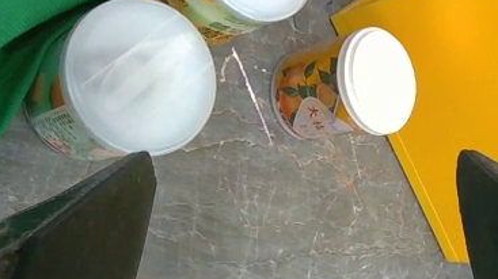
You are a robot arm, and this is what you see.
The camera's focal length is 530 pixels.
Q1. Which side should I shove the white lid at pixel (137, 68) from, left or right, so it slides out of the frame across the closer side edge?
A1. right

Q2. After spinning the image half a turn, is the white lid on the right-hand side?
A2. yes

